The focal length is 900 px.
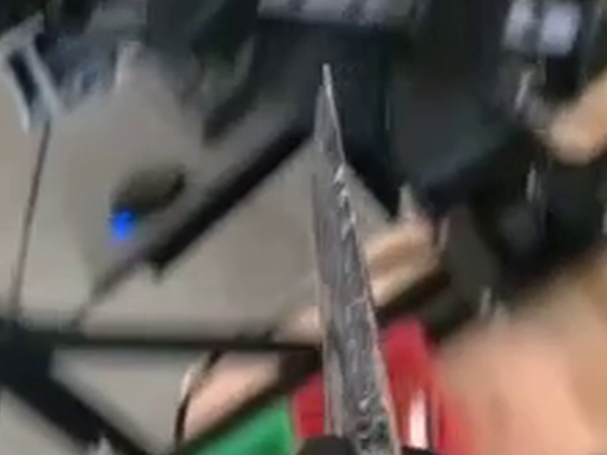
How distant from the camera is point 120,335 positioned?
663 mm

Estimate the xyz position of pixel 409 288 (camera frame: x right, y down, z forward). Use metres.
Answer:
(0.088, 0.052, 0.755)

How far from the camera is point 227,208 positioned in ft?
3.373

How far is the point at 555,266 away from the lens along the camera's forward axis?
0.680m

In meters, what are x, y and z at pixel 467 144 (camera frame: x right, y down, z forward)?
(0.111, -0.055, 0.624)

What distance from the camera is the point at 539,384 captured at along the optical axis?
61.9cm

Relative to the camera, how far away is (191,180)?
106.1cm

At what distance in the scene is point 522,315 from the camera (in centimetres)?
67.7

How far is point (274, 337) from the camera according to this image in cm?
69.6

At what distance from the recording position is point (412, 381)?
25.62 inches

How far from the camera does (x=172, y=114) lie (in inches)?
49.21
